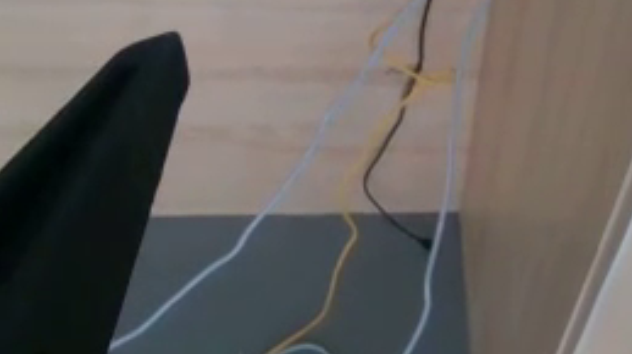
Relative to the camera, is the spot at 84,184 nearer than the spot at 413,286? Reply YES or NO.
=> YES.
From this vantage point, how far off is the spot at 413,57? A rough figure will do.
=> Approximately 101 centimeters.
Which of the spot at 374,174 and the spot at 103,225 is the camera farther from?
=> The spot at 374,174.
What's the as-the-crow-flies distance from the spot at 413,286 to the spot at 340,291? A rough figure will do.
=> Approximately 11 centimeters.
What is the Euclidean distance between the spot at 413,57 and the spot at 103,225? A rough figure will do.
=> Approximately 94 centimeters.
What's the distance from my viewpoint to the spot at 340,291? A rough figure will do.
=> Approximately 121 centimeters.
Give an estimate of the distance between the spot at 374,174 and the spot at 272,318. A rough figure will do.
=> Approximately 25 centimeters.
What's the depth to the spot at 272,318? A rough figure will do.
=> Approximately 120 centimeters.
